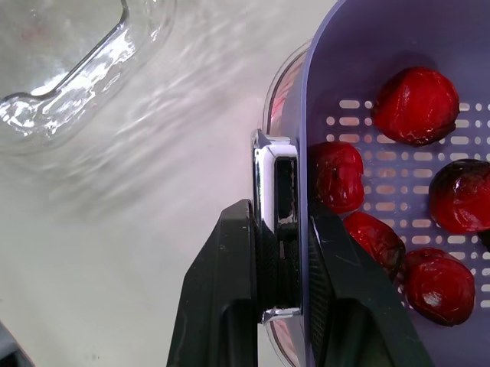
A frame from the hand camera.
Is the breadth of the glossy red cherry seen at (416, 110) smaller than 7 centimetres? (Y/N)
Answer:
Y
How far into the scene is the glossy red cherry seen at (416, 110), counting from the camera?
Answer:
approx. 12.0 centimetres
